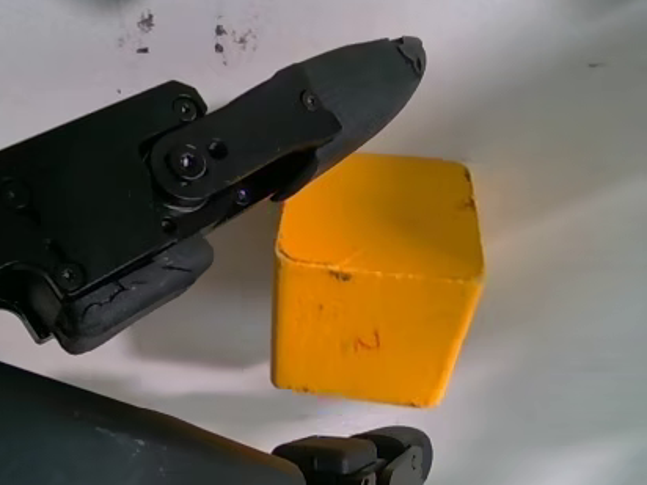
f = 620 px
Question: Would the yellow block @ 376,277 make it through a 0.065 metres-wide passage?
(A) No
(B) Yes
Answer: B

Question: Could you tell me how long the yellow block @ 376,277 is in the real world?
(A) 0.06 metres
(B) 0.03 metres
(C) 0.02 metres
Answer: A

Question: Find the distance between the yellow block @ 376,277 and the camera.
(A) 0.28 metres
(B) 0.56 metres
(C) 0.14 metres
(D) 0.07 metres
Answer: C

